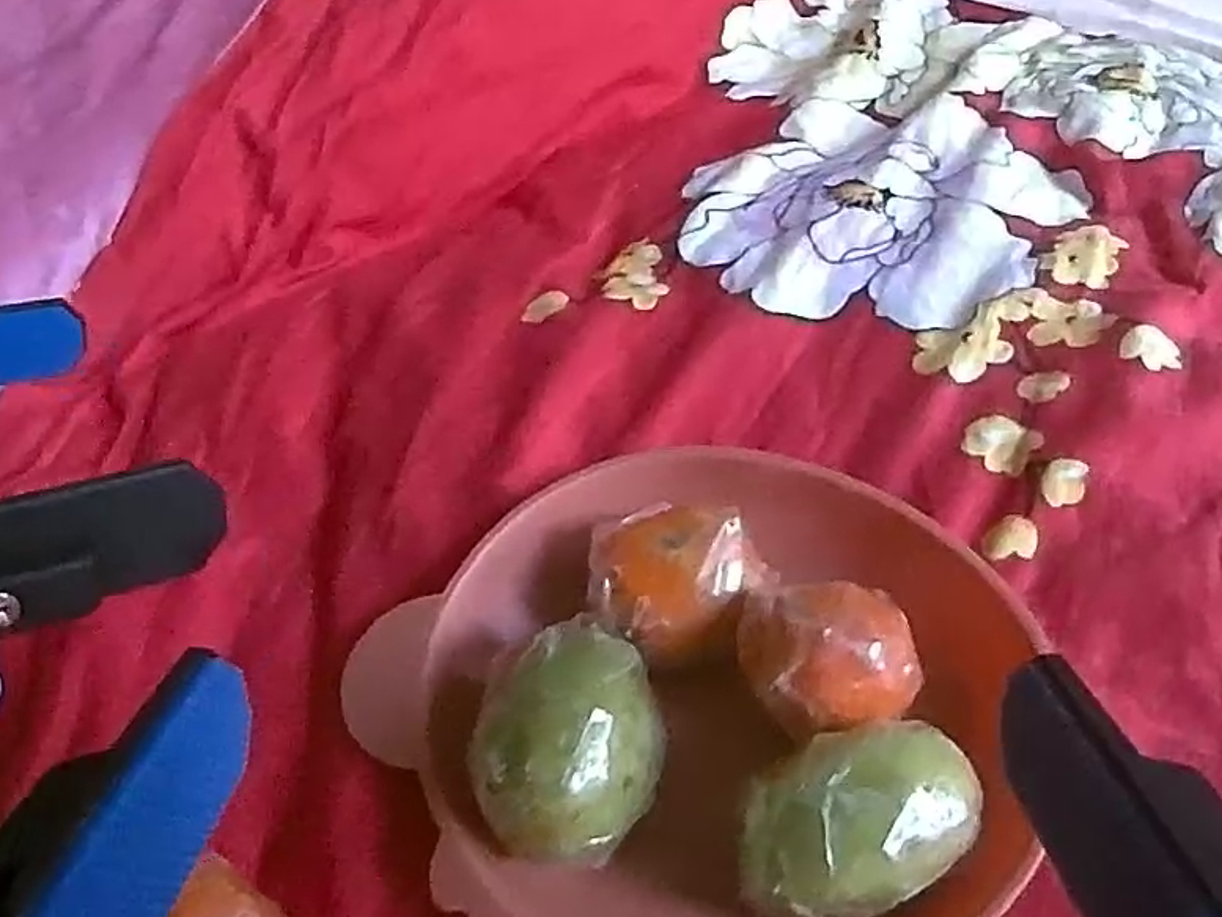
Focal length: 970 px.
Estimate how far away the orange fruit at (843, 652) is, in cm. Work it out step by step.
Actual size ≈ 3.8 cm
Edge pixels: (744, 677), (912, 635)
Size in pixels = √((912 - 744)² + (677 - 635)²) = 173 px
Depth = focal length · actual size / size in pixels = 970 · 3.8 / 173 = 21.3 cm
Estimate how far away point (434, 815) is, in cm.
20.0
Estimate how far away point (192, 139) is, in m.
0.37
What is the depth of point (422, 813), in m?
0.21
